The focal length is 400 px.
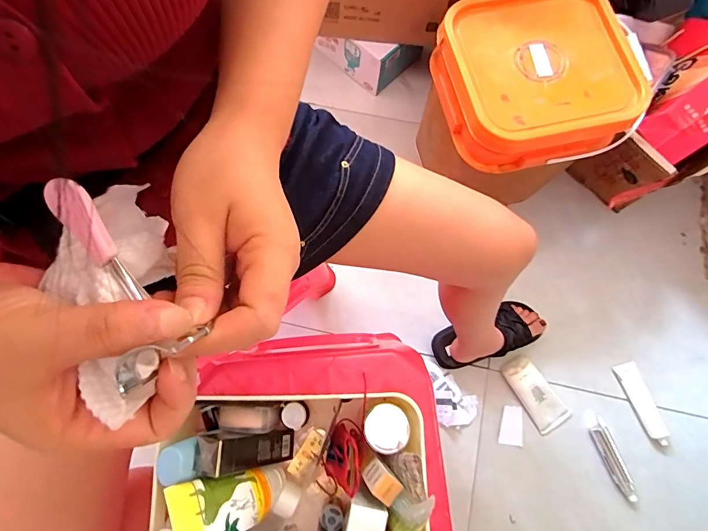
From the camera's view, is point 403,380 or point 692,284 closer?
point 403,380

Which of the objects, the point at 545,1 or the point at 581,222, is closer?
the point at 545,1

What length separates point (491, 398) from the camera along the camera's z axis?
91.4 centimetres

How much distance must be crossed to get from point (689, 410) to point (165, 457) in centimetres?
108.9

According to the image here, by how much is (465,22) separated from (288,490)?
788 millimetres

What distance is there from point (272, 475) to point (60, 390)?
0.965 ft

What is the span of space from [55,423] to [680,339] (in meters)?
1.212

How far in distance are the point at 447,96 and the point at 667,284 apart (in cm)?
73.3

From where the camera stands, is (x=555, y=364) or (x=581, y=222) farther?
(x=581, y=222)

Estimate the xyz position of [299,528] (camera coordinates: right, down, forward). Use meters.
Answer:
(-0.057, 0.271, 0.408)

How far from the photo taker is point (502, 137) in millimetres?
670

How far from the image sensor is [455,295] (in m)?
0.638

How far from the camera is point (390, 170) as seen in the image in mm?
451

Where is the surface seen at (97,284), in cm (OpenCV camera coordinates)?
(-10.7, 0.8, 15.9)

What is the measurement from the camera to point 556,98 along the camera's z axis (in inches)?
28.00

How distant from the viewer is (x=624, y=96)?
0.718m

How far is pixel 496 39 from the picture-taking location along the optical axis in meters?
0.730

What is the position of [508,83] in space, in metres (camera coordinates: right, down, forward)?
(0.264, -0.313, 0.711)

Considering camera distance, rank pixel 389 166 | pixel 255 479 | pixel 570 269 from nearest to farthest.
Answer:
pixel 255 479, pixel 389 166, pixel 570 269

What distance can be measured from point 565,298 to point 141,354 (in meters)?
1.044

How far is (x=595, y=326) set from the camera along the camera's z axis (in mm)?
989

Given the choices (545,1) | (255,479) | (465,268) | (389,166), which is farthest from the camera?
(545,1)

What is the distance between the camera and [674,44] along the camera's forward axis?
0.892m
